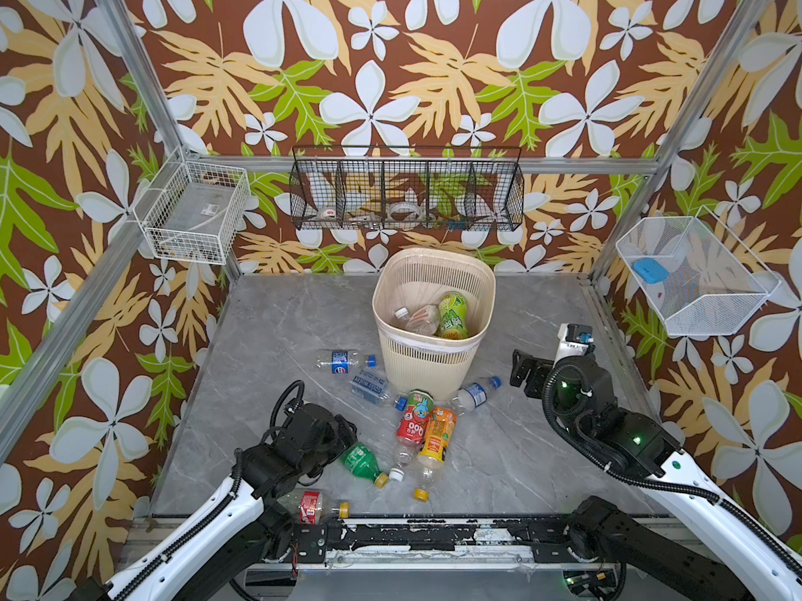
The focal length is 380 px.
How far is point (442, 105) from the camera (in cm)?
85.1
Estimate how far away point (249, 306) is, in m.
1.150
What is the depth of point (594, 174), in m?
0.972
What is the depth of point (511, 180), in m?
0.955
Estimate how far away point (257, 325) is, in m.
1.108
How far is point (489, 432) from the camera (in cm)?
90.6
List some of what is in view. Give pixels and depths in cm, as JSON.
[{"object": "blue item in right basket", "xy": [649, 268], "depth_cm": 87.7}, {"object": "black base rail", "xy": [551, 539], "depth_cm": 75.8}]
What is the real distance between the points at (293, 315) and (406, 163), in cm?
54.2
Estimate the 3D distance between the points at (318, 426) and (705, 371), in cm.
81.9
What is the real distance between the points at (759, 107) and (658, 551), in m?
0.802
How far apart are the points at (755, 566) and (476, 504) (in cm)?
47.1
